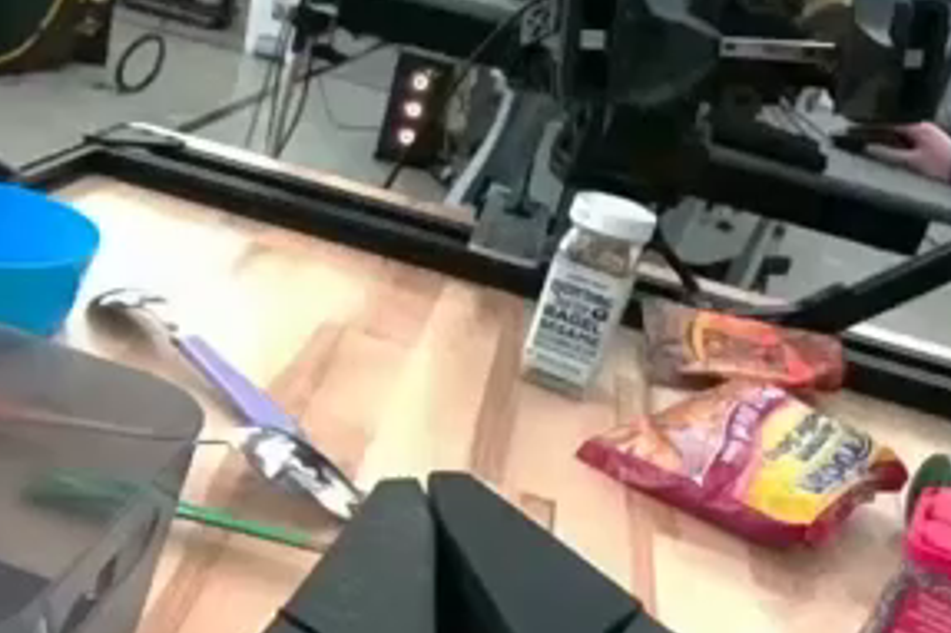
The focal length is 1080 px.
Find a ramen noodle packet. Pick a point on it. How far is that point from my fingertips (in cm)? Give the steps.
Where the fingertips would meet: at (421, 520), depth ≈ 11.0 cm
Ramen noodle packet: at (704, 349), depth ≈ 67.0 cm
Forward = object depth − fingertip depth = 67.0 − 11.0 = 56.0 cm
Right of the fingertips ≈ 22.9 cm
Down from the fingertips ≈ -0.8 cm
Distance = √(forward² + right² + down²) = √(56.0² + 22.9² + (-0.8)²) = 60.5 cm
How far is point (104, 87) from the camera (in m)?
4.82
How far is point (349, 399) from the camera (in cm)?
53.5
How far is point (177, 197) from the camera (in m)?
0.77
